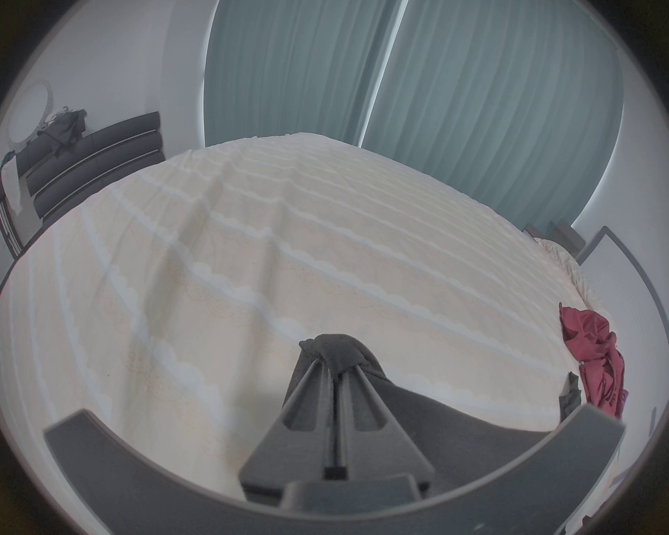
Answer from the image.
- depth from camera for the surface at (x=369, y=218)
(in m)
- It's about 0.29 m away.
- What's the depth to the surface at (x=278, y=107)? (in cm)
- 105 cm, roughly.
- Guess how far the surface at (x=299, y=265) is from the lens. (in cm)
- 18 cm or so.
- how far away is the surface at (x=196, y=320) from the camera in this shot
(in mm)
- About 115 mm from the camera.
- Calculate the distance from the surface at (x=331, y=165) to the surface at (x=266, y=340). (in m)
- The distance is about 0.48 m.
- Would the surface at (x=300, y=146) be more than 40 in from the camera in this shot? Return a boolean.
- False
